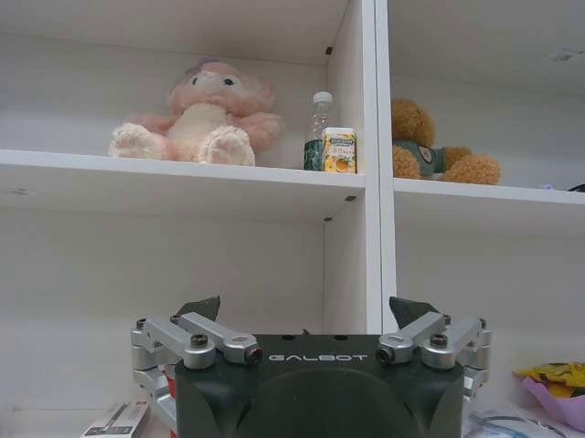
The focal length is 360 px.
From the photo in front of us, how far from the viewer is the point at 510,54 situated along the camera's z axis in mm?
693

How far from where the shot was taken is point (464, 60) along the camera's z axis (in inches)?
28.31

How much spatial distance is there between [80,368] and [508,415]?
652 millimetres

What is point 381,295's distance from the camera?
42.8 cm

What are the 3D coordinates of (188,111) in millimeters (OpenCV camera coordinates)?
(-162, -178, 579)

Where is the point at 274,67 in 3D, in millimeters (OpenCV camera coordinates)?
(-28, -320, 737)

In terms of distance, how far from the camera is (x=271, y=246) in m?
0.658

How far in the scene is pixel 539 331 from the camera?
27.48 inches

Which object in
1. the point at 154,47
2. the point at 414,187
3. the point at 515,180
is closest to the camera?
the point at 414,187

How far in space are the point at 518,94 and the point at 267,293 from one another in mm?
717

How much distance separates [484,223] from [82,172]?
623mm

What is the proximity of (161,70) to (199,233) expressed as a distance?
1.108ft

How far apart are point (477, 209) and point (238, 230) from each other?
396mm

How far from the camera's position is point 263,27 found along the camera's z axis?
0.648 metres

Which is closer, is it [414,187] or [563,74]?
[414,187]

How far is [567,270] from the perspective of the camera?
2.397 feet

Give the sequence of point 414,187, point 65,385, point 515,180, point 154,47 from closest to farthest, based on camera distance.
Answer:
1. point 414,187
2. point 65,385
3. point 154,47
4. point 515,180

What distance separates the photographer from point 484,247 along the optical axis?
2.350ft

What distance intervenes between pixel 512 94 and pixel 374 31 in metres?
0.487

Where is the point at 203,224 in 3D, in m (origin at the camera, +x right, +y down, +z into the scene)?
(-0.154, 0.006, 0.649)

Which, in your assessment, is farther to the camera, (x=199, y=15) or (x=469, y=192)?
(x=199, y=15)

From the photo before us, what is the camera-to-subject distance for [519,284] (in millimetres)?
712
